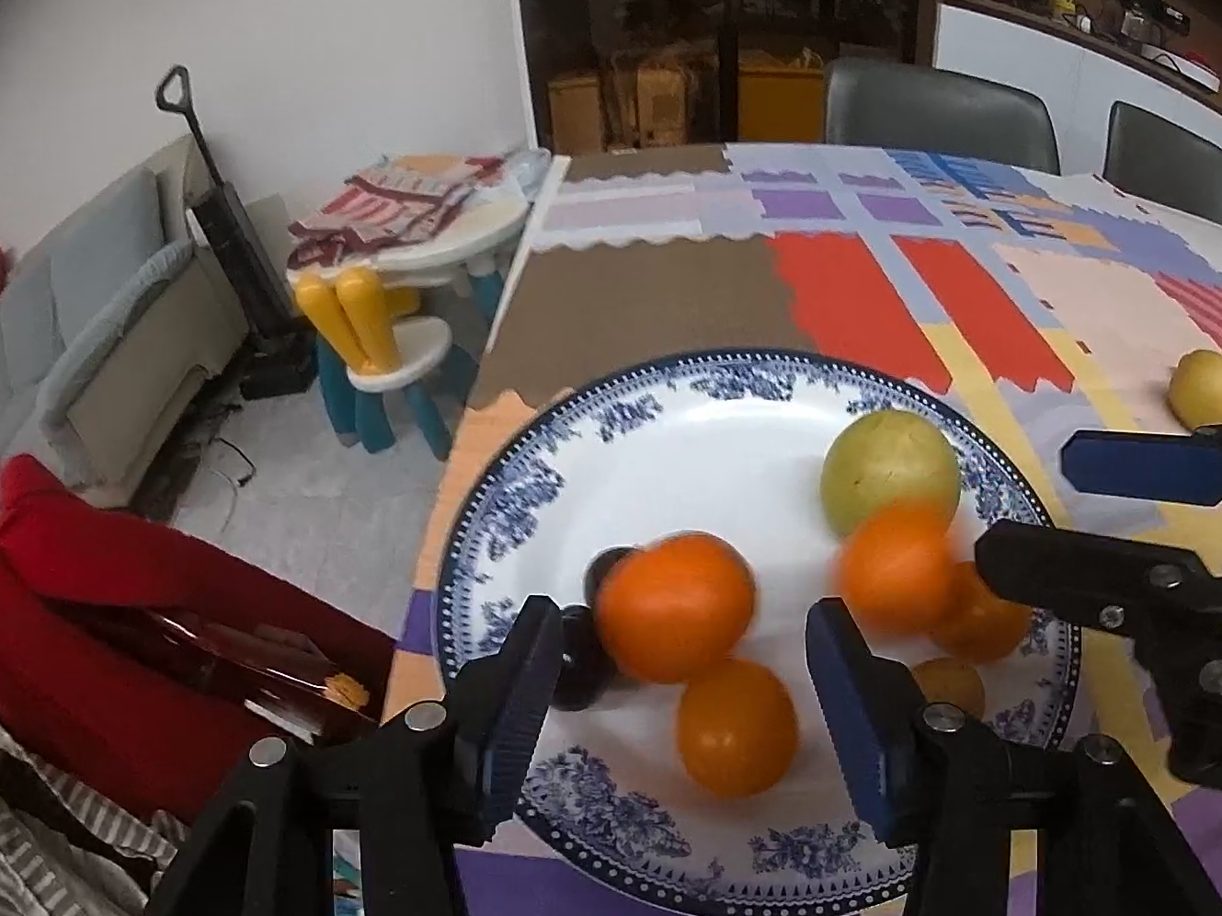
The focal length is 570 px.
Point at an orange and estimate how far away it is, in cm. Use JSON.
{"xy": [678, 602], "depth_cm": 13.2}
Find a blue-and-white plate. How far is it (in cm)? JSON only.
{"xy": [702, 440], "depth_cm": 22.6}
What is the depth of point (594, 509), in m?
0.20
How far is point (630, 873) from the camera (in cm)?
11.1
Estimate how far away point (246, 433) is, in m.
1.35
